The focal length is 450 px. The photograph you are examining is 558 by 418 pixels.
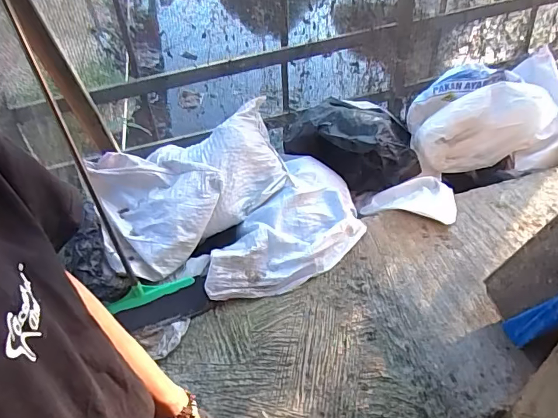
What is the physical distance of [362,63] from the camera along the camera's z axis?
2.422m

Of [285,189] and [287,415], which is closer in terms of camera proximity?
[287,415]

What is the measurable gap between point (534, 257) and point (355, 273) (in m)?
0.535

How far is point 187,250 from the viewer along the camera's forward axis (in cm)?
150.6

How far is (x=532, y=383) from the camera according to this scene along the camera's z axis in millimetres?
1049

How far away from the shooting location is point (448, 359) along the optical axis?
129.2 cm

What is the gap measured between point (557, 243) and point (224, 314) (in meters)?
0.934

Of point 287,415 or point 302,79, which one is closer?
point 287,415

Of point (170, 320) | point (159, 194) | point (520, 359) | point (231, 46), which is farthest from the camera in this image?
point (231, 46)

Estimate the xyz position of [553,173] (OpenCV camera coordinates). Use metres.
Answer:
(1.055, -0.138, 1.773)

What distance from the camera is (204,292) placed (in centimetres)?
144.0

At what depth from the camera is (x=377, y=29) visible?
255.1cm

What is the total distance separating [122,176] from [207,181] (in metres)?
0.308

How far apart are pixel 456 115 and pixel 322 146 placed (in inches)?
20.86

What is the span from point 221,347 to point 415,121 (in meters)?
1.276

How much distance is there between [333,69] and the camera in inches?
96.32

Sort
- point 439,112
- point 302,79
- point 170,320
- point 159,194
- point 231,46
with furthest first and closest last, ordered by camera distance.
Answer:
point 302,79, point 231,46, point 439,112, point 159,194, point 170,320

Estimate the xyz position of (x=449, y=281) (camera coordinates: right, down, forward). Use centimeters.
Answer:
(53.5, 23.0, 143.7)

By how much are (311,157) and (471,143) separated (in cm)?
65.9

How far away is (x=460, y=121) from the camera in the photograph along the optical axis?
5.717ft

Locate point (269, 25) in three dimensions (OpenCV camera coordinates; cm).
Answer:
(-5.7, -101.7, 247.5)

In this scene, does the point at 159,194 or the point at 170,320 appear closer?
the point at 170,320

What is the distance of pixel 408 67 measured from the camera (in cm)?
241.6
